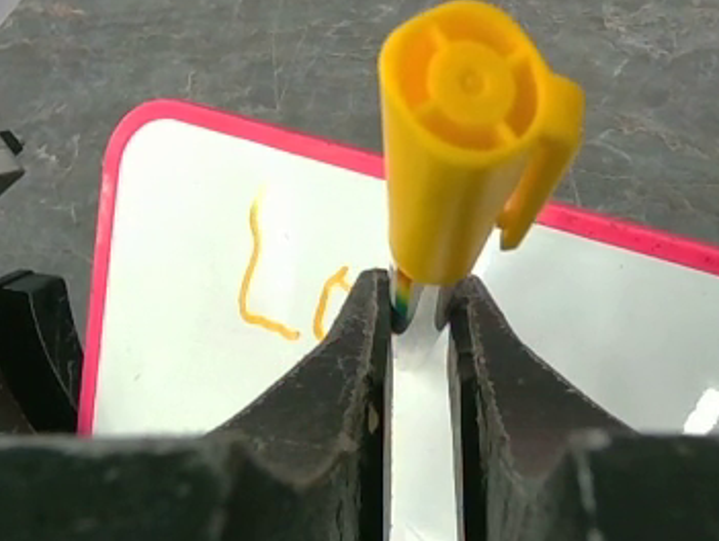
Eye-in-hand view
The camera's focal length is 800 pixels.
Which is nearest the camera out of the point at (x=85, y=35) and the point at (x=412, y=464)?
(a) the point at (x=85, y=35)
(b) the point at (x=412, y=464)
b
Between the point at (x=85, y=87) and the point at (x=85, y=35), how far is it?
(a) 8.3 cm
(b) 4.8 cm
b
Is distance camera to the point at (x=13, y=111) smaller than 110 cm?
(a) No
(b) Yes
b
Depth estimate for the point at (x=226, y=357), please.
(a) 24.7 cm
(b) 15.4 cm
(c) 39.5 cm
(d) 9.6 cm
a
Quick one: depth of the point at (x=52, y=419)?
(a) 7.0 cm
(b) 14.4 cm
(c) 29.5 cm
c
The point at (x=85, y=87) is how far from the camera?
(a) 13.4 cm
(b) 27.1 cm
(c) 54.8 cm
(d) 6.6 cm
c
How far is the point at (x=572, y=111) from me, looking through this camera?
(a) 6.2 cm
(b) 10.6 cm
a
